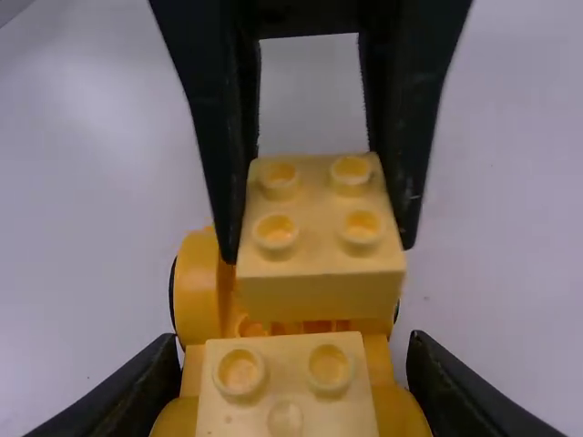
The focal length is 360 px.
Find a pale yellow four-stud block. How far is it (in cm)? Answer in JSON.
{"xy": [322, 228], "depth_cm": 7.5}
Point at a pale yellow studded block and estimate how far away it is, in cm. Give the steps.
Location: (286, 391)
Endpoints: (200, 384), (370, 384)
Size in the image = 370 − 200 = 170 px
True size ≈ 3.2 cm
Distance from the camera = focal length × true size ÷ size in the image = 360 × 3.2 ÷ 170 = 6.8 cm
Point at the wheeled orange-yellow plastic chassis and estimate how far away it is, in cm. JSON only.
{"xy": [379, 361], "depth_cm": 8.3}
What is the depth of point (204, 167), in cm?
7.1
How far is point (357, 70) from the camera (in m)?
0.205
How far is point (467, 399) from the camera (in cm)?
6.2
